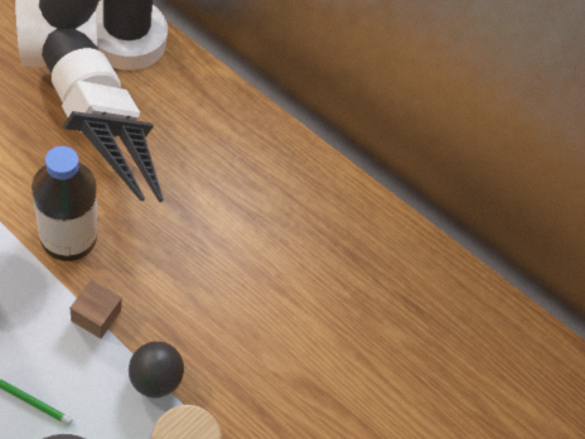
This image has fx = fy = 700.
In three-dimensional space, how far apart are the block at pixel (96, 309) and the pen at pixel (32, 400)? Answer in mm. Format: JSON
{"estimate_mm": 108}
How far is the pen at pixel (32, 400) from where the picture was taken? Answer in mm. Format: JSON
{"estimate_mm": 688}
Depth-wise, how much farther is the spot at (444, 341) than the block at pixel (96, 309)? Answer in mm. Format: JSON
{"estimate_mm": 122}
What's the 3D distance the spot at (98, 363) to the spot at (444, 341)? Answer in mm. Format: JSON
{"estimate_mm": 398}
